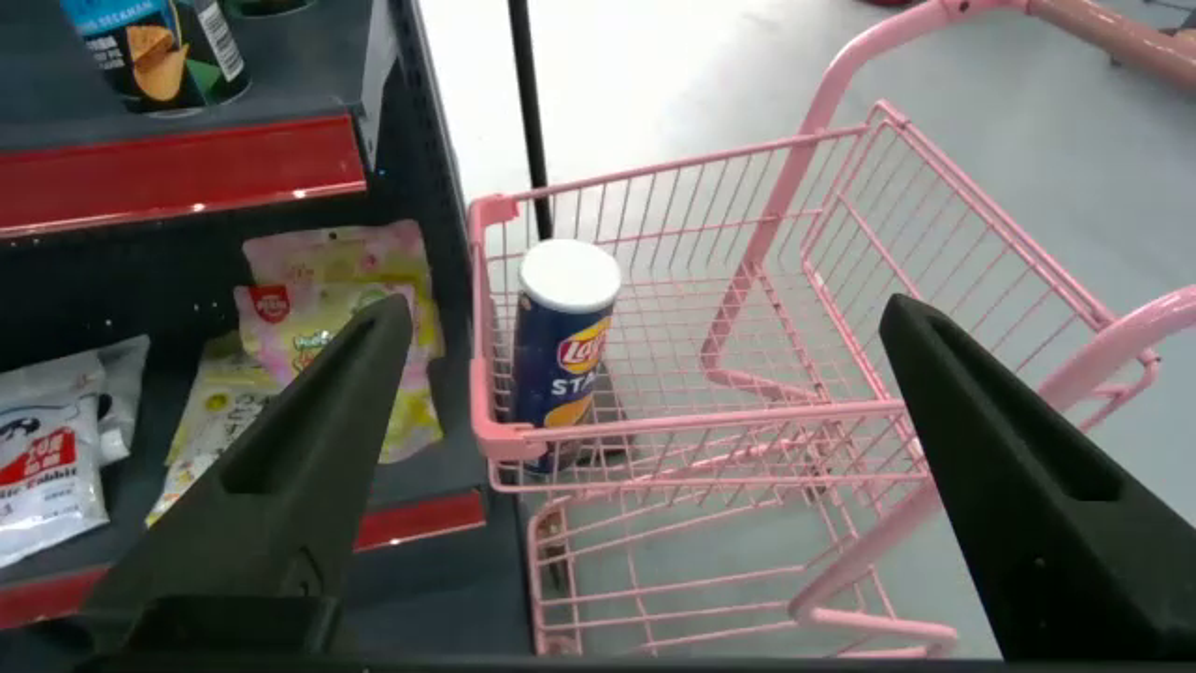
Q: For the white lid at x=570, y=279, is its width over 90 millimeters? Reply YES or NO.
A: NO
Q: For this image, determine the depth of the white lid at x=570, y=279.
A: roughly 15.5 inches
